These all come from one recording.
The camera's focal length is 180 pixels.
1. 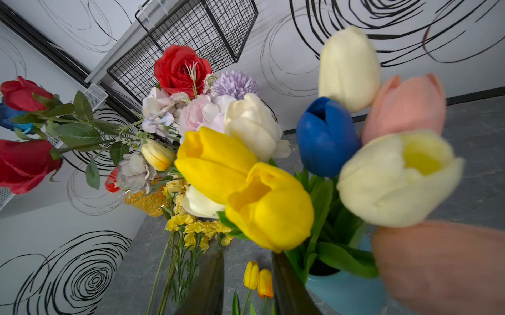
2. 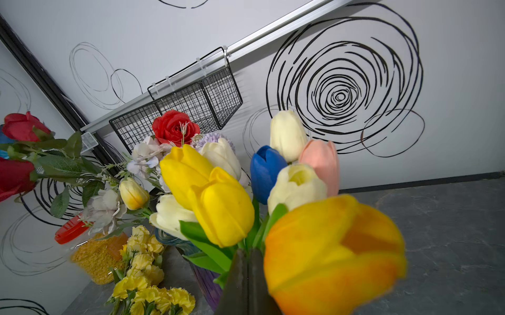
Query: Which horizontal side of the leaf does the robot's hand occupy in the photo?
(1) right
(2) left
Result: (1)
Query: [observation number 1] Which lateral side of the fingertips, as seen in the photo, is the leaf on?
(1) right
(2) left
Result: (2)
